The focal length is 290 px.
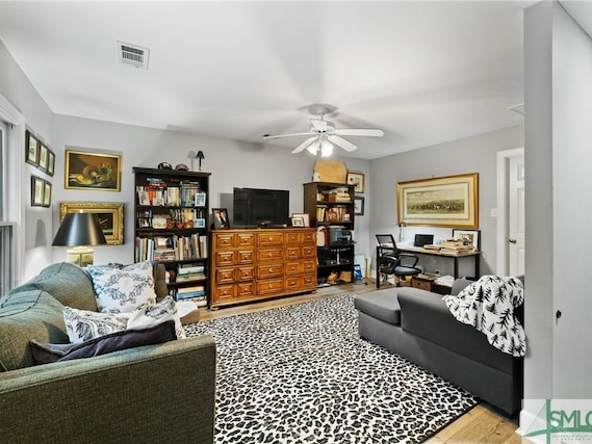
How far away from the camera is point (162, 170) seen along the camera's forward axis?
377 centimetres

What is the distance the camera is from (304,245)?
15.3 ft

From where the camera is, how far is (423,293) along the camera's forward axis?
234cm

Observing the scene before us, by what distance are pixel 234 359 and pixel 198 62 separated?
2.44 metres

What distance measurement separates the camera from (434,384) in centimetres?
213

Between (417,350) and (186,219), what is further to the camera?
(186,219)

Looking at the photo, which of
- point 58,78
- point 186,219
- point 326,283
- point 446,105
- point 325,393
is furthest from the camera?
point 326,283

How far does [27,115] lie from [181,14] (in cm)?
187

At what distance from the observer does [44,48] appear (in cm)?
211

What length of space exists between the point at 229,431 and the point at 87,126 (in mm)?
3743

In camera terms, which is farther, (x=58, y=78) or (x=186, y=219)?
(x=186, y=219)

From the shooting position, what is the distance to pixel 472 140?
14.2 ft

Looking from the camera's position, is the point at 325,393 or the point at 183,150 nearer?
the point at 325,393

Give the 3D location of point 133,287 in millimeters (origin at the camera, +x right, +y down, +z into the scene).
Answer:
(-1273, 514, 2306)

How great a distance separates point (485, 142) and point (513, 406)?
3568mm

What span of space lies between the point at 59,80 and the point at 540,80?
3615 mm

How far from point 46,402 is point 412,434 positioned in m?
1.74

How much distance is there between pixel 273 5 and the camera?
1690 mm

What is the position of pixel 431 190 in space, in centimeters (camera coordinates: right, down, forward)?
(223, -51, 486)

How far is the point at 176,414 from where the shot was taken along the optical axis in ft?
3.42

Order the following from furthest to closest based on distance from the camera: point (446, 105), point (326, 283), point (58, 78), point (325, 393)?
1. point (326, 283)
2. point (446, 105)
3. point (58, 78)
4. point (325, 393)

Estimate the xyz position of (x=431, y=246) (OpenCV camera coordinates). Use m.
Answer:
(2.07, 0.38, 4.51)

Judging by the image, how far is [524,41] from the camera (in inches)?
67.0
